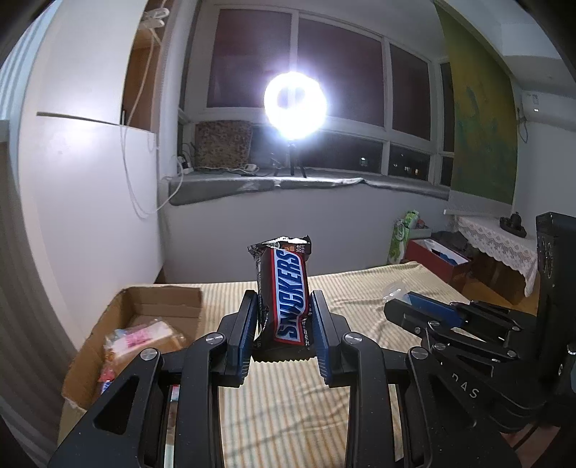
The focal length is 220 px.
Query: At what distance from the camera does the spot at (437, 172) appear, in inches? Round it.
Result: approx. 70in
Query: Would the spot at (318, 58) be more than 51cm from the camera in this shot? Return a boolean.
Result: true
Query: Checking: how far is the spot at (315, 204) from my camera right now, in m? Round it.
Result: approx. 0.88m
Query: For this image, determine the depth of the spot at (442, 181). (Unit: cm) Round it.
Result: approx. 179cm
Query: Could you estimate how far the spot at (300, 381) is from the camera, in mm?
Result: approx. 250mm
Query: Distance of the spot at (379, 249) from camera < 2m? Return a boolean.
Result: true
